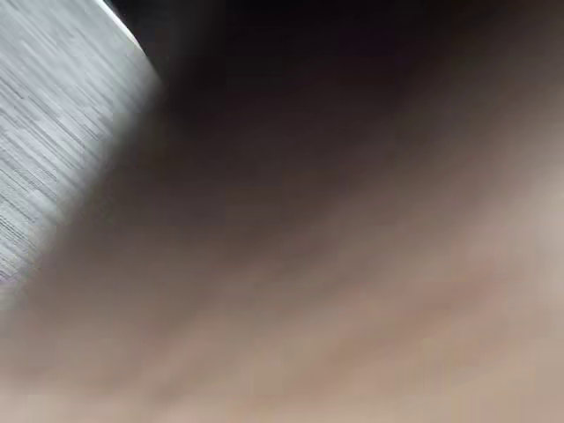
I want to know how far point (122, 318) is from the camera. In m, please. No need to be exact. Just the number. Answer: 0.10
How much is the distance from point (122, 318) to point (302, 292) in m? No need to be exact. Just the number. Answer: 0.09
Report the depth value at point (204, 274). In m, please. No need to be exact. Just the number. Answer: 0.07
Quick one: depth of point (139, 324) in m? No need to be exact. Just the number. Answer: 0.09
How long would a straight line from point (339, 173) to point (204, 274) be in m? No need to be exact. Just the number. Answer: 0.04
